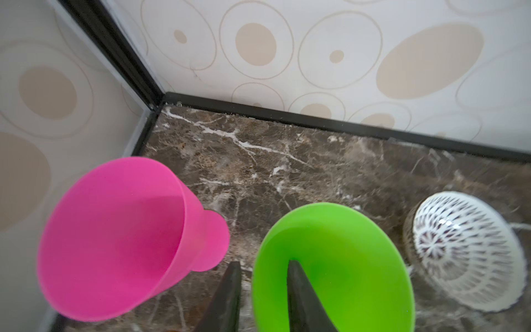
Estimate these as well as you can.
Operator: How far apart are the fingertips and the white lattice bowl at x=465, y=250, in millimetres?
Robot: approx. 292 millimetres
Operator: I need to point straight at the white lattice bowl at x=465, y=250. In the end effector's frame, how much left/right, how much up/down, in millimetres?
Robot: 254 millimetres right and 105 millimetres down
